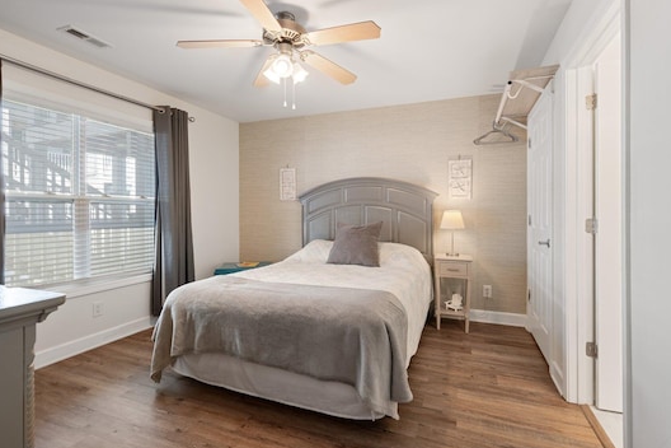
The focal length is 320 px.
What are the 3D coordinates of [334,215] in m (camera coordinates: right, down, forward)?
(0.00, -0.10, 4.00)

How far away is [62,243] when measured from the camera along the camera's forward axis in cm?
276

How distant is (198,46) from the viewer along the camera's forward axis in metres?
2.10

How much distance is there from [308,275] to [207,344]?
3.13 feet

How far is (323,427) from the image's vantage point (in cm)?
179

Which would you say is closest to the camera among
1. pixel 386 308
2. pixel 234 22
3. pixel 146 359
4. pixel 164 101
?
pixel 386 308

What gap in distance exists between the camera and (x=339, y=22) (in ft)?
7.29

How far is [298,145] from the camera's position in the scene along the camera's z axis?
14.1 feet

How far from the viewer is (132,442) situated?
5.48 feet

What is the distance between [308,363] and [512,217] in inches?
106

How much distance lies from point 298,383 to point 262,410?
1.05 ft

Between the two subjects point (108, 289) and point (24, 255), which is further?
point (108, 289)

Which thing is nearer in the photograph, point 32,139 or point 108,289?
point 32,139

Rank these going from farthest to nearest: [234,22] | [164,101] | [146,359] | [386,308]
[164,101] > [146,359] > [234,22] > [386,308]

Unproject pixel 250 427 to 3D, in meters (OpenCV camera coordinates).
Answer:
(-0.47, 1.12, 1.78)

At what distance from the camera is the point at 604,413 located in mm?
1843

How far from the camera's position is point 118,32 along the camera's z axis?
2.37 metres

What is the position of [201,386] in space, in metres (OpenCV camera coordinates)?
(-0.92, 1.11, 2.22)

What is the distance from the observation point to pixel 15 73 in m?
2.43

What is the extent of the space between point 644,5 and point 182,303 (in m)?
2.60

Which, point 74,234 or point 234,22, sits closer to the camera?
point 234,22

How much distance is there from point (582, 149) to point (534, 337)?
72.8 inches

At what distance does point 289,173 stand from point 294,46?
2275mm
